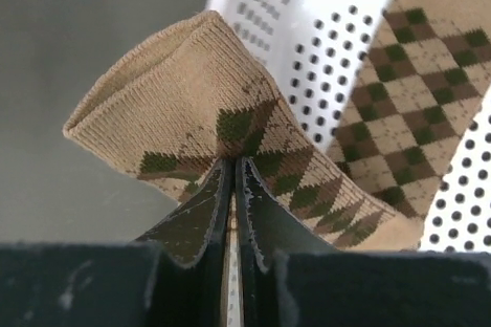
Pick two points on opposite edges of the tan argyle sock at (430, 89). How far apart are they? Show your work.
Actual size ≈ 7.7 cm
Edges: (366, 57), (476, 112)
Size in pixels = √((476 − 366)² + (112 − 57)²) = 123 px
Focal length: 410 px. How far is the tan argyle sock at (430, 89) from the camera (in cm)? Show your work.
Depth = focal length × actual size / size in pixels = 410 × 7.7 / 123 = 25.7 cm
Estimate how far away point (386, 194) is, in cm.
27.2
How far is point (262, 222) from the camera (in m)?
0.088
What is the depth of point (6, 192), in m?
0.364
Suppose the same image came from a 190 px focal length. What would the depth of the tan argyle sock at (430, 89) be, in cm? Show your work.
Depth = focal length × actual size / size in pixels = 190 × 7.7 / 123 = 11.9 cm
